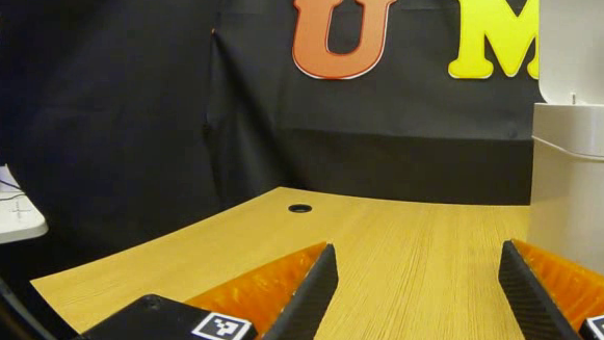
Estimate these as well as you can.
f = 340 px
How much further away from here is point x=240, y=99 than the worktop located at x=406, y=313?
Answer: Measured from the camera, point x=240, y=99 sits behind the worktop located at x=406, y=313 by 24.1 inches.
please estimate depth for point x=426, y=18
Answer: Along the camera's viewing axis, point x=426, y=18 is 27.2 inches out.
does point x=355, y=194 sit closer to the lens than point x=240, y=147 does
Return a boolean.
Answer: true
